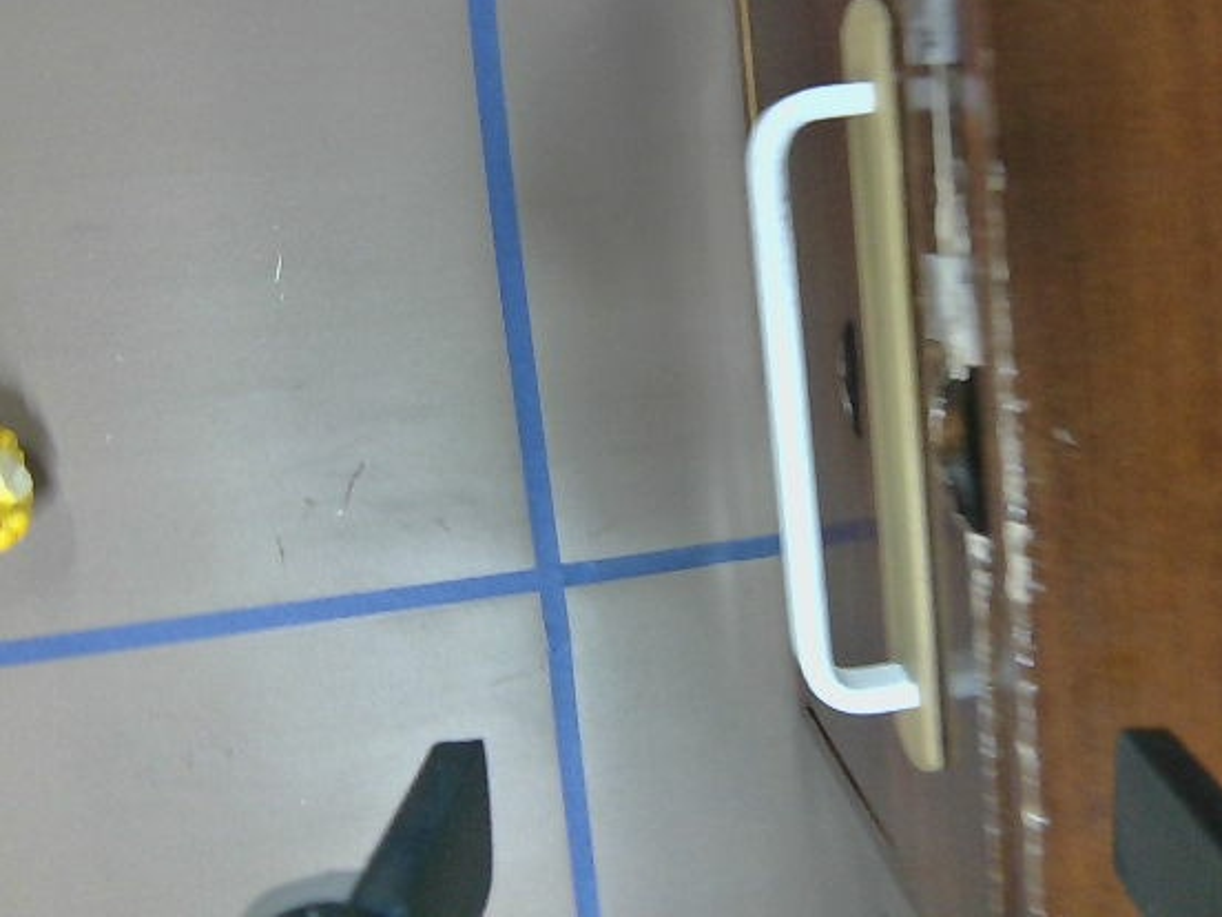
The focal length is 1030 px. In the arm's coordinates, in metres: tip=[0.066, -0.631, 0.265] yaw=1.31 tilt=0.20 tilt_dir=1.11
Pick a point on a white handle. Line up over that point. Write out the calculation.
White handle: pixel (857, 689)
Where the gripper would land: (619, 435)
Offset right in the image ~ 0.046 m
Offset up in the image ~ -0.041 m
Image right, in the arm's axes = (cos(yaw), sin(yaw)) = (cos(1.31), sin(1.31)) = (0.258, 0.966)
Image up, in the arm's axes = (-sin(yaw), cos(yaw)) = (-0.966, 0.258)
Move = offset right * image right + offset up * image up = 0.046 * (0.258, 0.966) + (-0.041) * (-0.966, 0.258) = (0.051, 0.034) m
Target = tip + move = (0.066, -0.631) + (0.051, 0.034) = (0.117, -0.597) m
Distance to move = sqrt(0.051**2 + 0.034**2) = 0.061 m
Lined up to begin with (within 0.02 m)? 0.061 >= 0.02, so no
